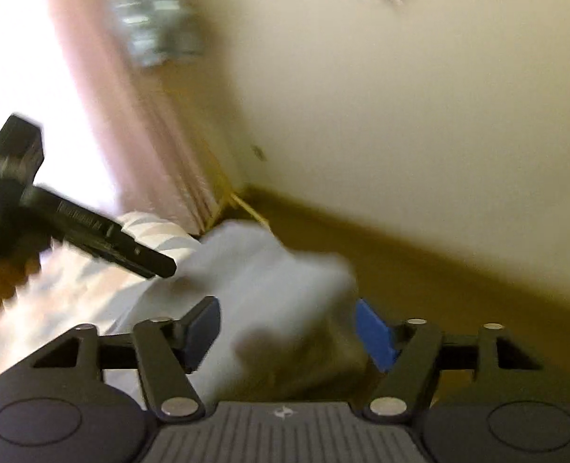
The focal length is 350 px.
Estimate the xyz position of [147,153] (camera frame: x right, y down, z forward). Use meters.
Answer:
(-0.736, -0.414, 1.744)

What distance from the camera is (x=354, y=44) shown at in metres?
1.037

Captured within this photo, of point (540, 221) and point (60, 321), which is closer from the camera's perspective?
point (60, 321)

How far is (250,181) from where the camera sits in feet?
7.437

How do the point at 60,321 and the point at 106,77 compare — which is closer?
the point at 60,321

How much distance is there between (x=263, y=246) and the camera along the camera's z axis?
0.296 metres

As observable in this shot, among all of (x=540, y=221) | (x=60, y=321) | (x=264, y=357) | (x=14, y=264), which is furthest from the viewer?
(x=540, y=221)

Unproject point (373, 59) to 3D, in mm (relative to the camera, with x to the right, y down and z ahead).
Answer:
(288, -560, 1018)

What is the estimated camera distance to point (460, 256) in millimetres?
1237

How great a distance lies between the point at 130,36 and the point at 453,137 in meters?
1.377

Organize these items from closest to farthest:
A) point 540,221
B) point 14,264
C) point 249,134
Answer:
point 14,264 → point 540,221 → point 249,134

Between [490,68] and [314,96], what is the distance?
0.758m

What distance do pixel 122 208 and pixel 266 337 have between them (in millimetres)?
1831

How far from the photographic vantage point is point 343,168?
1495 millimetres

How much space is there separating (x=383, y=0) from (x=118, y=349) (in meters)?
1.093

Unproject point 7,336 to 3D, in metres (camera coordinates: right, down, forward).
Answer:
(-0.861, 0.331, 0.801)

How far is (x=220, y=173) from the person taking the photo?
2.024 meters

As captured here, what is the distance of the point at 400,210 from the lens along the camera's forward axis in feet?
4.491

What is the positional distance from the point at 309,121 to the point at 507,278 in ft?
3.397

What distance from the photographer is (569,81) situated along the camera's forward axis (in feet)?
1.877

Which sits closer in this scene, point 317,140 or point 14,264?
point 14,264

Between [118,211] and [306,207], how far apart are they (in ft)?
3.442

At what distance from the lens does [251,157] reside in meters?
2.067
